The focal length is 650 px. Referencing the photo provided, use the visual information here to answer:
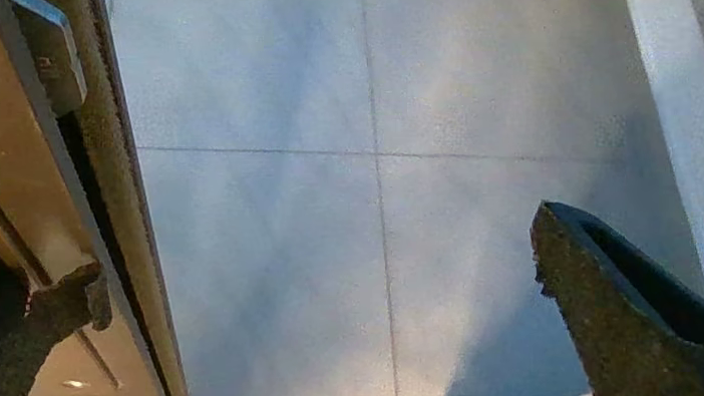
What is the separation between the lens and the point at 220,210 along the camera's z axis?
133.2cm

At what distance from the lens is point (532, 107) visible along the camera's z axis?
1568 mm

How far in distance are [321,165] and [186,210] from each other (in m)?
0.31

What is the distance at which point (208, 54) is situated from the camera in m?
1.49

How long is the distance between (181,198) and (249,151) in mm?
182

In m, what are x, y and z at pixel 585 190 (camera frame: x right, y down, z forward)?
(0.493, -0.011, 1.494)

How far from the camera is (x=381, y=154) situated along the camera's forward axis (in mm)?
1452

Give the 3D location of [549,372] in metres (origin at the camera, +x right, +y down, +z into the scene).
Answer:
(0.379, 0.342, 1.311)

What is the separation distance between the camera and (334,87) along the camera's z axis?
1507 mm

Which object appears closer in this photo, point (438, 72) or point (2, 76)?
point (2, 76)

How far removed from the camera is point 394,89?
153.0 centimetres

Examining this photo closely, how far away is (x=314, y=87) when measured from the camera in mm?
1498

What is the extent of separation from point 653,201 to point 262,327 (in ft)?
2.93

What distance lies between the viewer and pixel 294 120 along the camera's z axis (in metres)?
1.45

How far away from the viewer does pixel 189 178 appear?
1349 mm

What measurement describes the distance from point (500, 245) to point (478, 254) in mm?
53

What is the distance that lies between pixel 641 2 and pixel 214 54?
0.99m

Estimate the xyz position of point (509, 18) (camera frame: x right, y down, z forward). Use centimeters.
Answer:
(36.8, -42.5, 166.8)

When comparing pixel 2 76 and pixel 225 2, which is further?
pixel 225 2

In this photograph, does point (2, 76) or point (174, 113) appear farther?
point (174, 113)

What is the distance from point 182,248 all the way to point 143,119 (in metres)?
0.31
